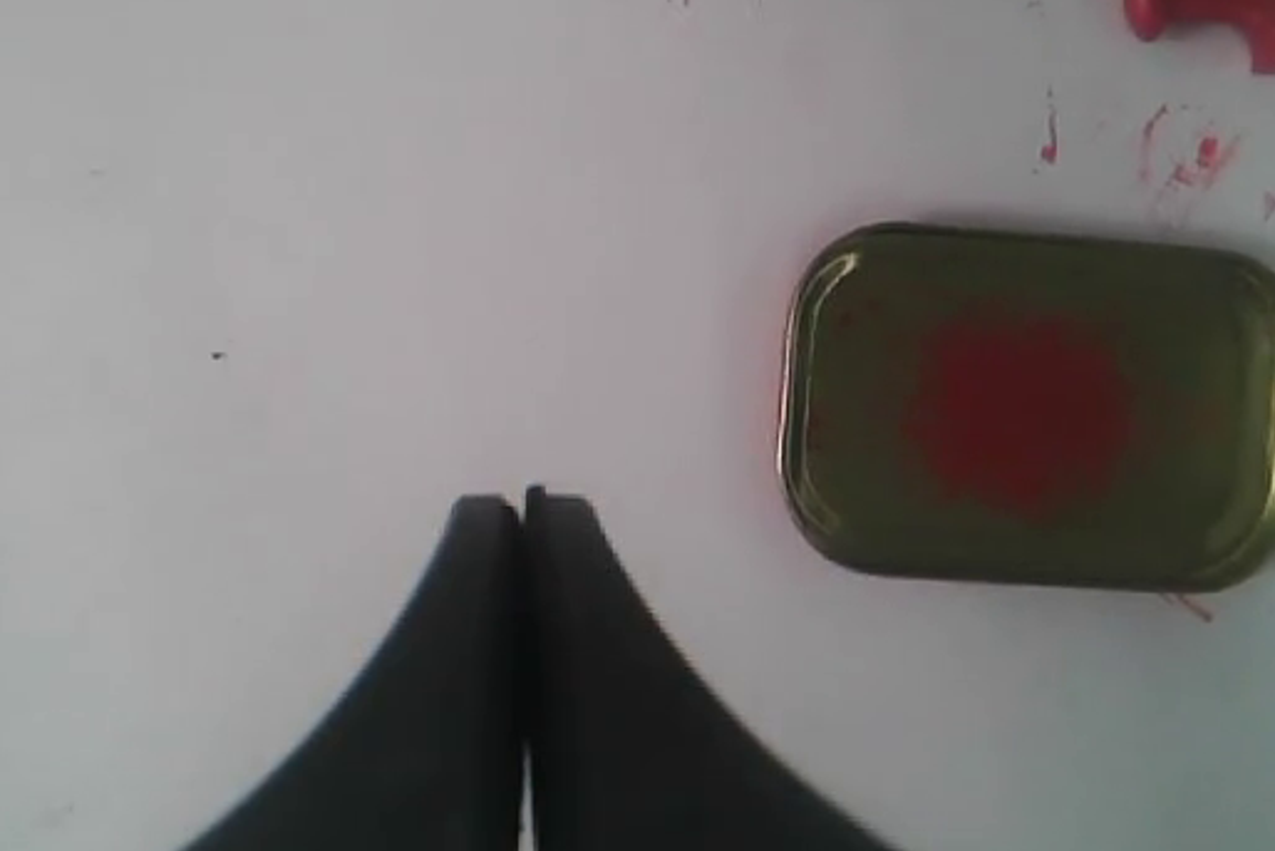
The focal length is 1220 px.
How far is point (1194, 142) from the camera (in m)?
0.32
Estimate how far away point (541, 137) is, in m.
0.30
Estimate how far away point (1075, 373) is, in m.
0.31
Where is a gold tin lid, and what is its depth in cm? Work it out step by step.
Location: (1015, 408)
Edges: (1030, 581), (1054, 239)
Apparent size = sqrt((1054 - 1030)^2 + (581 - 239)^2) = 343 px
Actual size ≈ 8.6 cm
Distance = focal length * actual size / apparent size = 1220 * 8.6 / 343 = 30.6 cm
